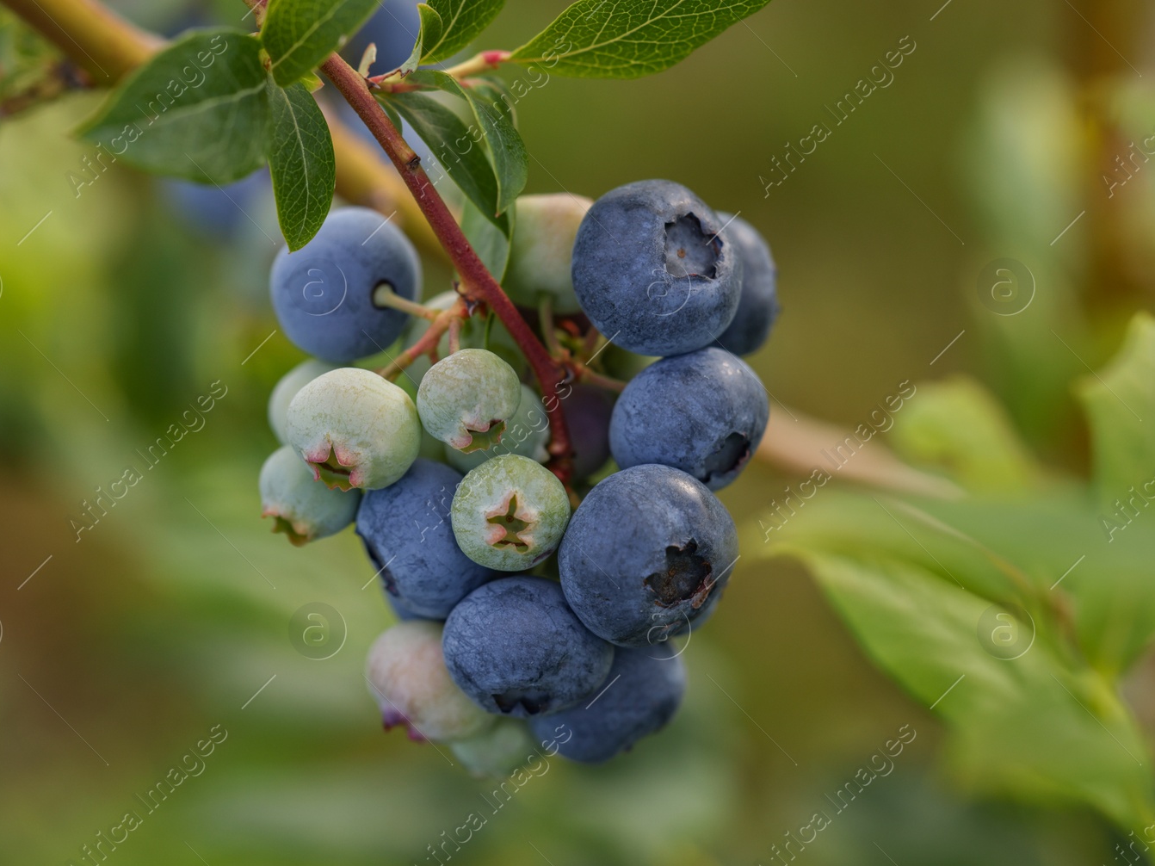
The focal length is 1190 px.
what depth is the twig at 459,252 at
9.7 cm.
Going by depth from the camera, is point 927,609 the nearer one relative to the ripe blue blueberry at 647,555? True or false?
False.
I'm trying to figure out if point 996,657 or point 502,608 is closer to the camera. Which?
Point 502,608.
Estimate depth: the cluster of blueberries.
9.7 cm.
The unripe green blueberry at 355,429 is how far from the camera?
9.8 cm.
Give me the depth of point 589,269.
10.1 cm.
